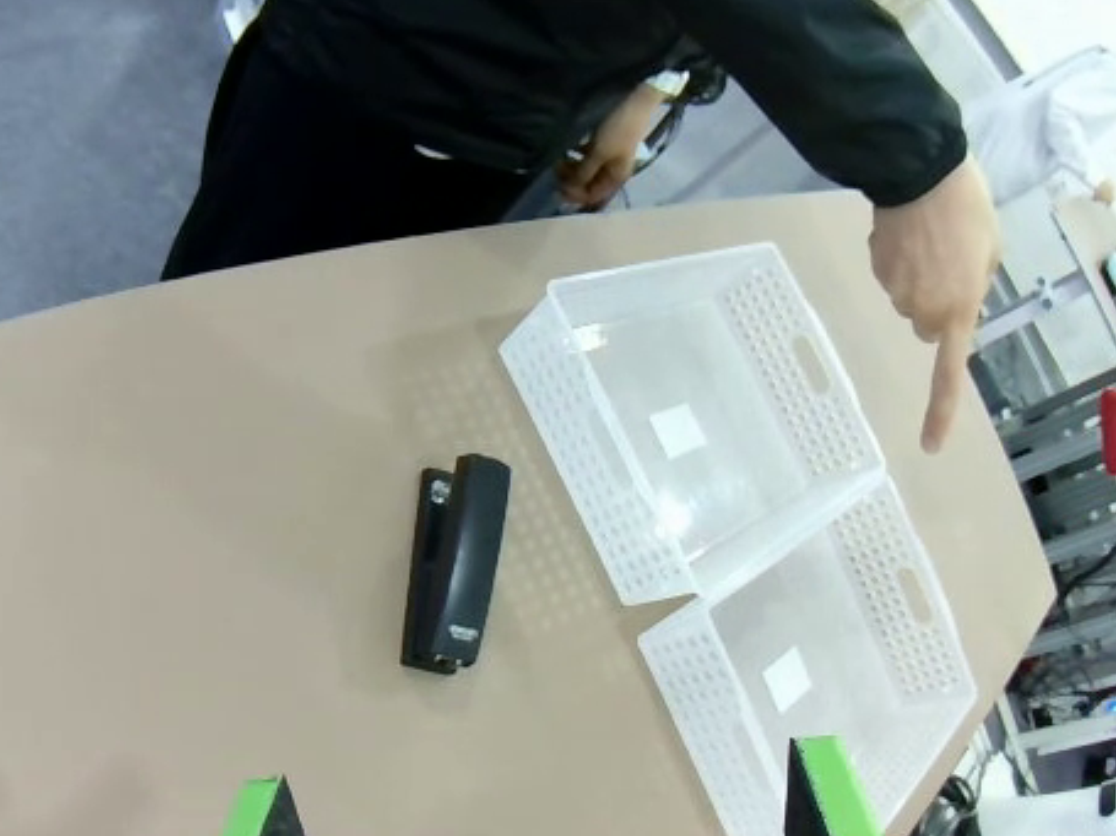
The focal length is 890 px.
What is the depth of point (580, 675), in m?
0.540
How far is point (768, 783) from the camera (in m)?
0.504
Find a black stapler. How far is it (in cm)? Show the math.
Position in the image: (462, 508)
Edges: (443, 673), (468, 457)
Size in pixels = √((468 - 443)² + (673 - 457)²) = 217 px
True size ≈ 11.7 cm
Depth = focal length · true size / size in pixels = 890 · 11.7 / 217 = 48.0 cm
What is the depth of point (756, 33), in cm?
38.6
